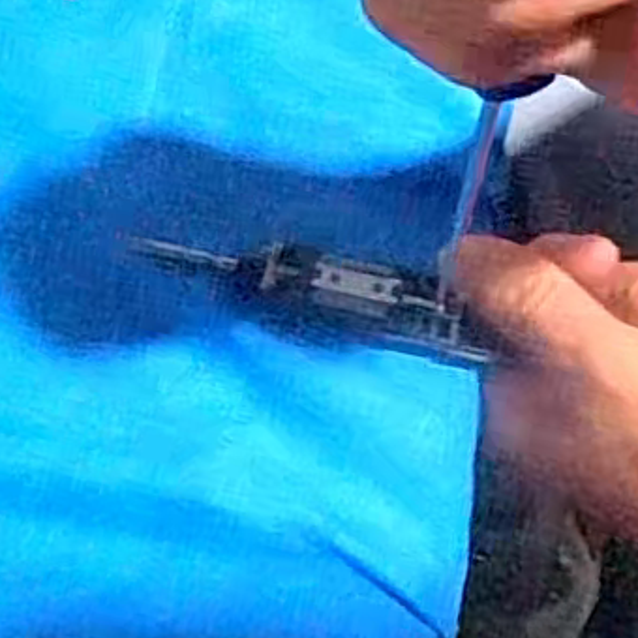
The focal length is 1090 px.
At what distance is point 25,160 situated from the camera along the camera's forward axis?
32.5 cm

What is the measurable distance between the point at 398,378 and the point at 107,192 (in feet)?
0.335

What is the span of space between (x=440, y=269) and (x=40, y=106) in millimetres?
134

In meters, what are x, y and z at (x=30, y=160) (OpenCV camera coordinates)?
(-0.087, -0.048, 0.325)

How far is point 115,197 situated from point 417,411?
0.109m

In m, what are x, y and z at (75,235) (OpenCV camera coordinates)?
(-0.071, -0.025, 0.317)

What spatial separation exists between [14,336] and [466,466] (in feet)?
0.431

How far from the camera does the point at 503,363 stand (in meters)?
0.303

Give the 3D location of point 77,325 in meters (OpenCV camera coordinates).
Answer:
(-0.068, 0.002, 0.307)

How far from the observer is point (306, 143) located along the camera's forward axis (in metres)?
0.332

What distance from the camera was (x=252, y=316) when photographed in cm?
30.8

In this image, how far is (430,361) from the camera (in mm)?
308

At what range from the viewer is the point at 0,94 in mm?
334

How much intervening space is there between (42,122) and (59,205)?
30 mm

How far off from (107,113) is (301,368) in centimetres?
10.2

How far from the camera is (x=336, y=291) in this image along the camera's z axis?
30.5 cm

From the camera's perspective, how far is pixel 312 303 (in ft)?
1.003

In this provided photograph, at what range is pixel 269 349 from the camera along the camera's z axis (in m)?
0.305
